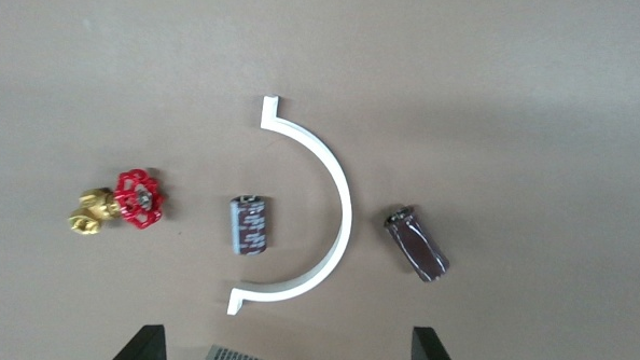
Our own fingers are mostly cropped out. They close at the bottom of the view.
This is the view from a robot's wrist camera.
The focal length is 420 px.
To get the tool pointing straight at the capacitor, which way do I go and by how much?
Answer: Roughly 4.5 cm left and 1.8 cm up.
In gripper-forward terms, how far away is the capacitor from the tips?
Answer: Something like 19.8 cm.
